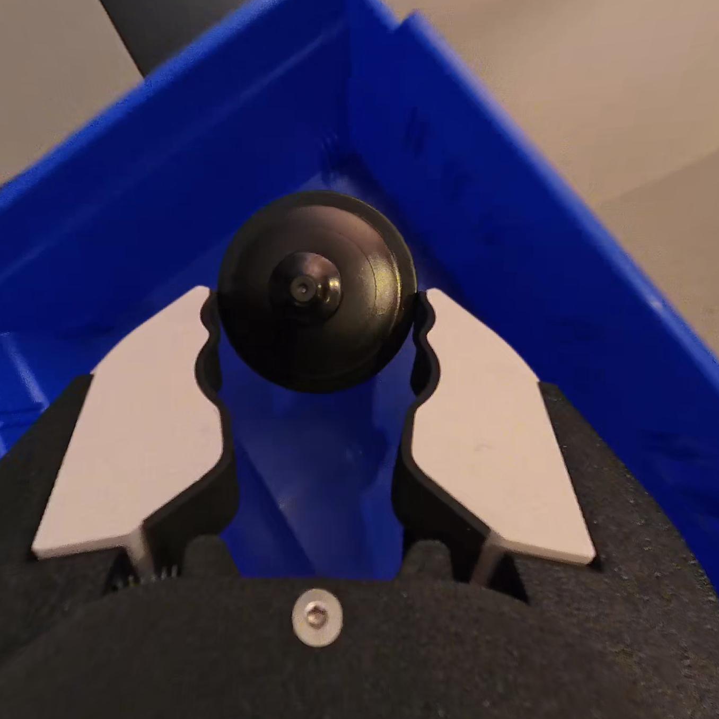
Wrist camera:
Q1. Measured from the camera, is the black lid at pixel <316, 290> farther than the blue bin at pixel <529, 249>? Return a boolean.
A1. False

Q2. Q: distance between the spot at <319, 55> and the black lid at pixel <316, 290>?
A2. 10.5cm

Q3. How far into the scene is the spot at <292, 201>, counting from the camera?
A3. 13.0cm

